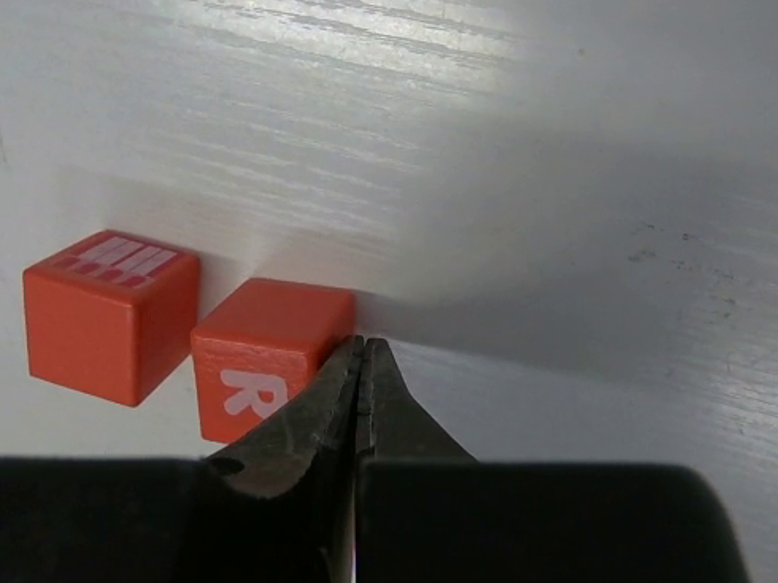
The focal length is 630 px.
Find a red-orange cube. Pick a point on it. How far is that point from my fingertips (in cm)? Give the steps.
Where the fingertips would meet: at (364, 352), depth ≈ 14.9 cm
Red-orange cube: at (111, 304), depth ≈ 13.6 cm
Forward = object depth - fingertip depth = 13.6 - 14.9 = -1.3 cm
Right of the fingertips ≈ -5.5 cm
Down from the fingertips ≈ -1.2 cm
Straight-line distance = sqrt(forward^2 + right^2 + down^2) = sqrt((-1.3)^2 + (-5.5)^2 + (-1.2)^2) = 5.8 cm
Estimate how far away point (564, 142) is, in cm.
13.1
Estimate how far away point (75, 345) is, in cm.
14.3
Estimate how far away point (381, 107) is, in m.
0.136
